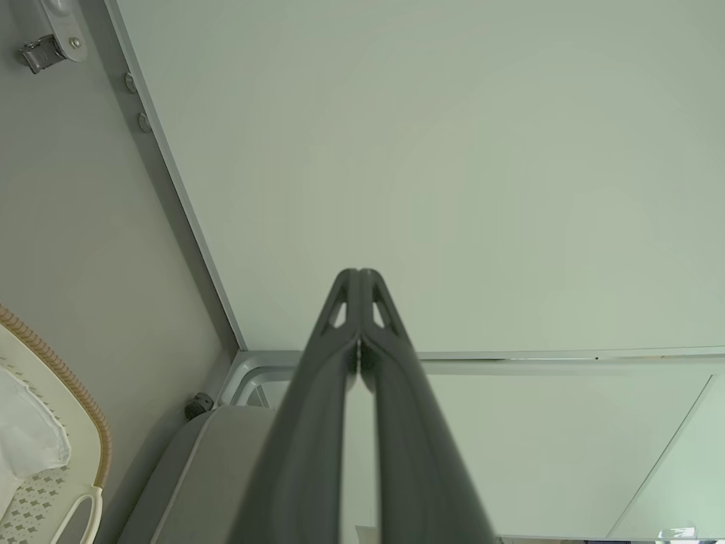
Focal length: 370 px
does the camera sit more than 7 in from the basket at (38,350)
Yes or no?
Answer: Yes
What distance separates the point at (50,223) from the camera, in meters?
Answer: 0.503
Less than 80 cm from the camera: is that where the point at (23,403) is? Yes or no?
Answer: Yes
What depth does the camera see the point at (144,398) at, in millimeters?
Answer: 689
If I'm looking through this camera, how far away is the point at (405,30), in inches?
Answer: 20.4
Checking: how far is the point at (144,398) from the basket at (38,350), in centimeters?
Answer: 39.3
